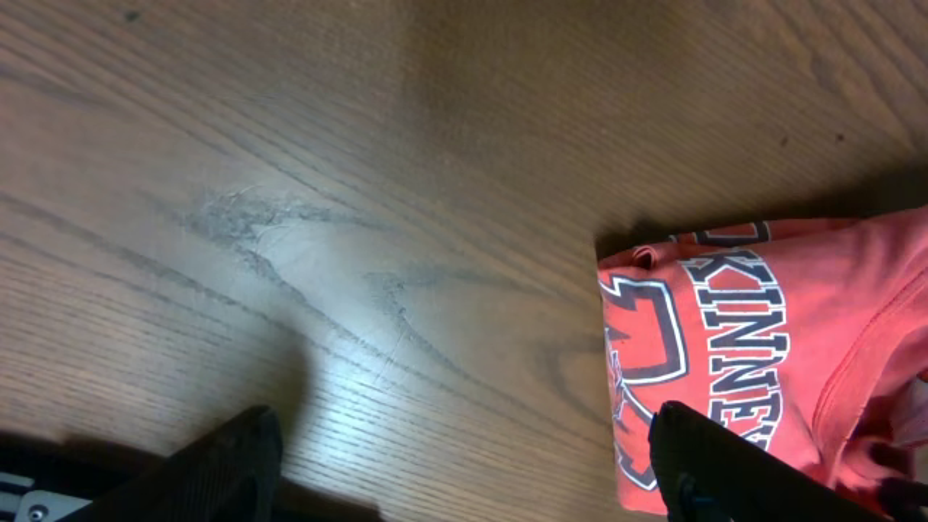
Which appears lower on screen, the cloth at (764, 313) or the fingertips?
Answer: the fingertips
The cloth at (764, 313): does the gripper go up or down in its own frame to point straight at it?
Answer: down
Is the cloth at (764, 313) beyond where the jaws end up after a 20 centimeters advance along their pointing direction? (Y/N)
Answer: N
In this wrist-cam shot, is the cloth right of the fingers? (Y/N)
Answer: Y
